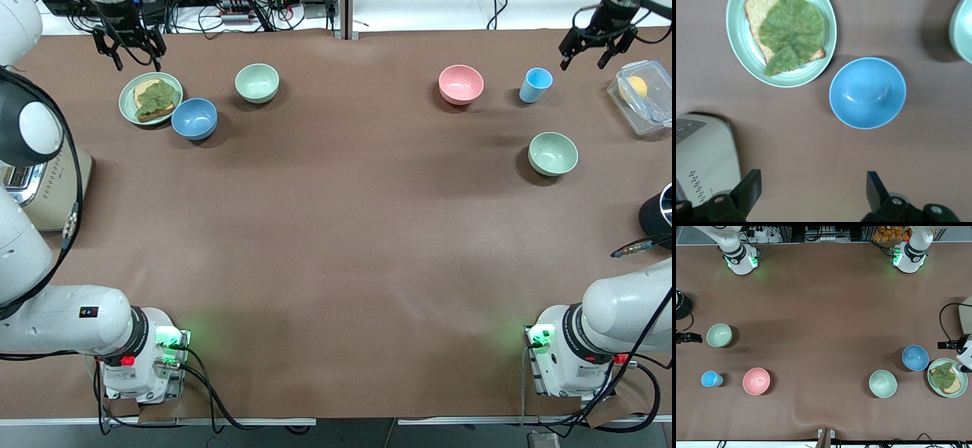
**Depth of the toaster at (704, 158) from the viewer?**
approx. 34.7 cm

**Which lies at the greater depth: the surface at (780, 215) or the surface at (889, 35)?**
the surface at (780, 215)

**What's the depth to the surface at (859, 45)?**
approx. 33.6 cm

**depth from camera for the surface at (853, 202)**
approx. 51.6 cm

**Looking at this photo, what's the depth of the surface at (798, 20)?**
approx. 30.0 cm

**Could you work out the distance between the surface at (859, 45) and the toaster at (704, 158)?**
approx. 37.1 cm

